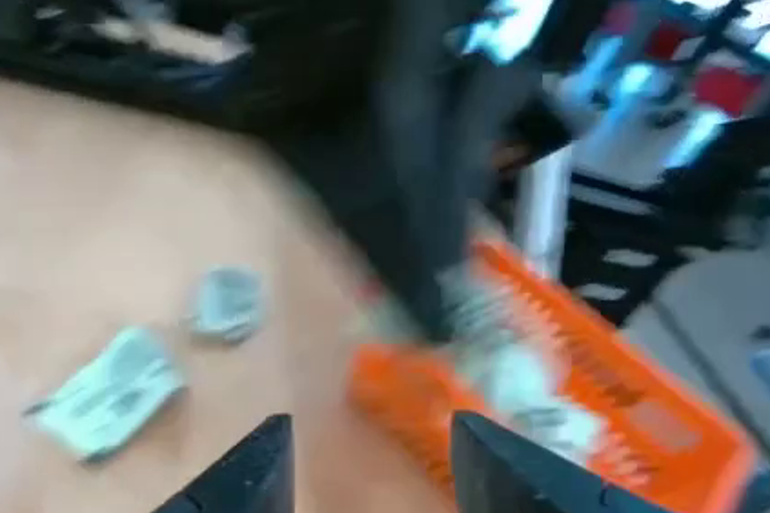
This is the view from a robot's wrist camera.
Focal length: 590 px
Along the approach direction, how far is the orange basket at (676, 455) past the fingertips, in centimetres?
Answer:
around 13.1 cm
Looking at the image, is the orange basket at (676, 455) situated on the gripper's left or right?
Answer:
right
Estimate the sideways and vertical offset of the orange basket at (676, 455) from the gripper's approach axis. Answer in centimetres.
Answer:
right 15.2 cm / down 8.8 cm
